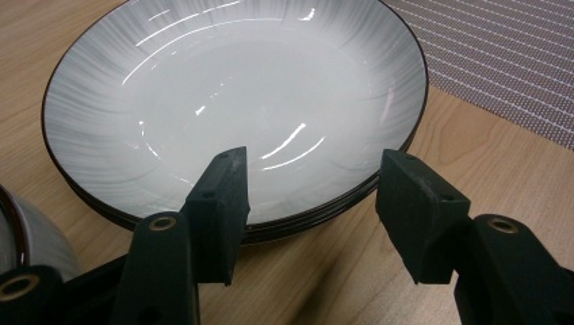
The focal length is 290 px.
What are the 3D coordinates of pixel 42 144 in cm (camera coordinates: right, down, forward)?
(-14.2, -1.1, 17.0)

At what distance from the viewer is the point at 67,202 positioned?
0.148m

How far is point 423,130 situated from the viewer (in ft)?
0.541

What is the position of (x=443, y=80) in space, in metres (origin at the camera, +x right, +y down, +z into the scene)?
(0.099, -0.052, 0.185)

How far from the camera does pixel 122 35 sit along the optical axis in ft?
0.564

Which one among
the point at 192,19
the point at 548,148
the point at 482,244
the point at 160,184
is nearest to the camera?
the point at 482,244

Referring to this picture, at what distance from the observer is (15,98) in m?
0.192

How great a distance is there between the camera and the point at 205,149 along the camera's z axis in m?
0.149

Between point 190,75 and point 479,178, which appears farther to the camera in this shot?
point 190,75

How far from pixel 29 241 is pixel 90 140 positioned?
0.074 m

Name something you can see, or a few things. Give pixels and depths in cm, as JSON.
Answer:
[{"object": "stacked plates", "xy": [230, 102], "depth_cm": 16.7}]

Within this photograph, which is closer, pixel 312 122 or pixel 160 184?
pixel 160 184

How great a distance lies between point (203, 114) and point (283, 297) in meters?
0.102

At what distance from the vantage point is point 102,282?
0.204ft

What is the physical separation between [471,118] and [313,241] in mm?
118

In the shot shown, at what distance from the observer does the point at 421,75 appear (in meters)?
0.134

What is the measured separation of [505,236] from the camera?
6.2 centimetres

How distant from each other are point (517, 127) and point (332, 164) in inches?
4.52
